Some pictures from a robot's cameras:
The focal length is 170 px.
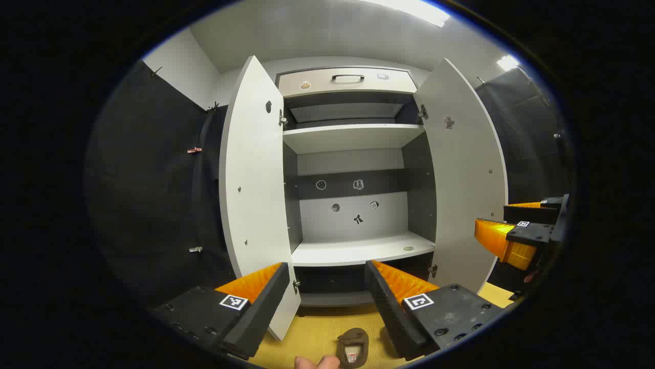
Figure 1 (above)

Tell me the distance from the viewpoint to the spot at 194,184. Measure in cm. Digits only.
79.6

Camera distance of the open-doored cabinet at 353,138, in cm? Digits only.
58.2

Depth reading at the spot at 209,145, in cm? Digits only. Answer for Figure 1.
90.0

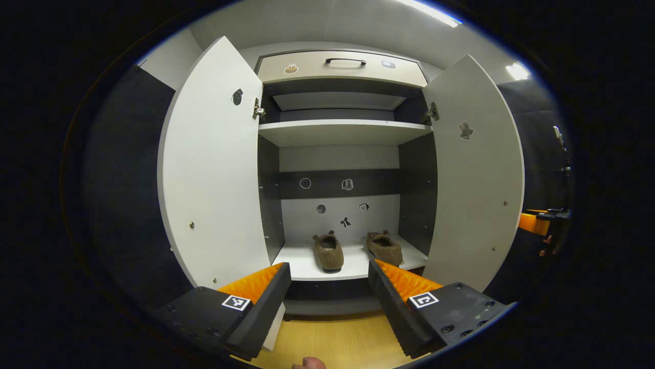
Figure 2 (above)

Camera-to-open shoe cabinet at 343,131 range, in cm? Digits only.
45.3

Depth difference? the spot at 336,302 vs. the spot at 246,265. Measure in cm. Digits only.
19.0

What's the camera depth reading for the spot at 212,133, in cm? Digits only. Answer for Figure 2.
18.9

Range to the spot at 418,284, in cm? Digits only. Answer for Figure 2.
8.4

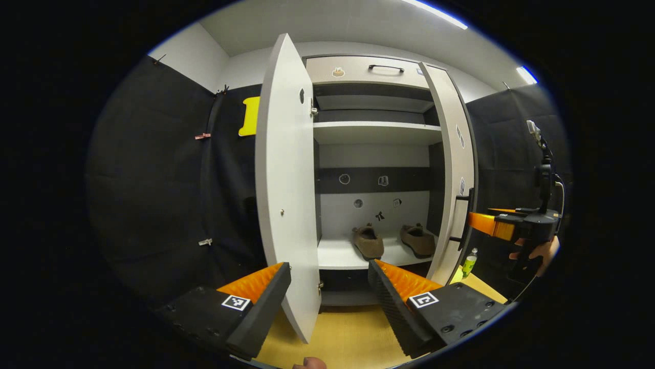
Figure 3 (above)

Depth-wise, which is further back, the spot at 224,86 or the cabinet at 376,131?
spot at 224,86

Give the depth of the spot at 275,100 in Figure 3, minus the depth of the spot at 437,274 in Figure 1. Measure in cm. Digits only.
-18.0

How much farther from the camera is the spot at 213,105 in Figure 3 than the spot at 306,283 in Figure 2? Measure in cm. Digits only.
24.5

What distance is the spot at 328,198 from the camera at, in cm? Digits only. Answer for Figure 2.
66.4

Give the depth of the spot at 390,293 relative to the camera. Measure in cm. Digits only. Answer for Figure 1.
7.9

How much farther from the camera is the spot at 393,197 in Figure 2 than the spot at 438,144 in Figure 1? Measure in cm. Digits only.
28.7

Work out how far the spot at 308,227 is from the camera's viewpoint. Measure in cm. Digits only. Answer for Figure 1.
74.5

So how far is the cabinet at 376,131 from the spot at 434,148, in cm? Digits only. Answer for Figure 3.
33.0

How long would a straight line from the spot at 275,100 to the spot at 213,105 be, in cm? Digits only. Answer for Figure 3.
113.7

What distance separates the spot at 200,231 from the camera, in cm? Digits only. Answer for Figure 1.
75.9

